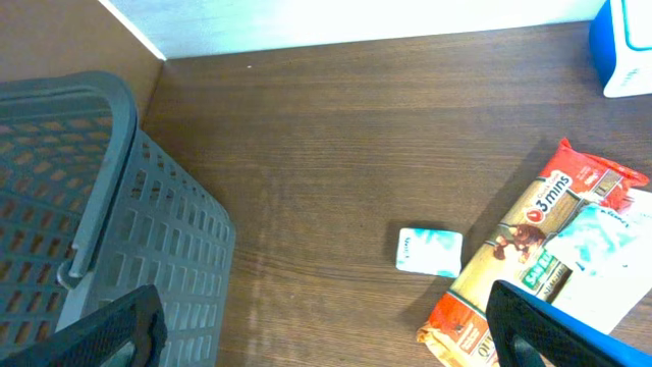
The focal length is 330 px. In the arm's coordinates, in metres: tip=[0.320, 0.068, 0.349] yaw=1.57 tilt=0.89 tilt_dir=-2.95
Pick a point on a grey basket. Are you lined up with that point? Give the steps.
Grey basket: at (93, 205)
Spot straight below the gripper: (393, 322)
Gap right in the picture ≈ -0.189 m
Gap up in the picture ≈ 0.072 m
Picture right, in the arm's axes = (cos(yaw), sin(yaw)) = (cos(1.57), sin(1.57)) = (0.001, 1.000)
Picture up, in the arm's axes = (-sin(yaw), cos(yaw)) = (-1.000, 0.001)
Move = gap right · picture right + gap up · picture up = -0.189 · (0.001, 1.000) + 0.072 · (-1.000, 0.001) = (-0.072, -0.189) m
Goal = tip + move = (0.320, 0.068) + (-0.072, -0.189) = (0.248, -0.121) m
Length of the move = √((-0.072)² + (-0.189)²) = 0.202 m
Lined up (within 0.02 m)? 0.202 ≥ 0.02, so no
